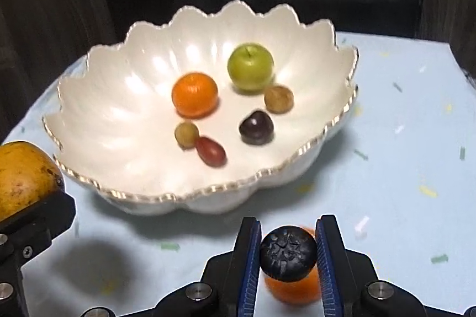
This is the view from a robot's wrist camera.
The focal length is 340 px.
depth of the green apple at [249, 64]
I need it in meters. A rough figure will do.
0.32
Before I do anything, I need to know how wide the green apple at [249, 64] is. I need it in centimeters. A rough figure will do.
5
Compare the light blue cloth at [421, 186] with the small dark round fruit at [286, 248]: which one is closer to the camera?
small dark round fruit
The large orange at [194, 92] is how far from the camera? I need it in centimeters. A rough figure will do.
31
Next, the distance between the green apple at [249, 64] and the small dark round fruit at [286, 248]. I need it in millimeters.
241
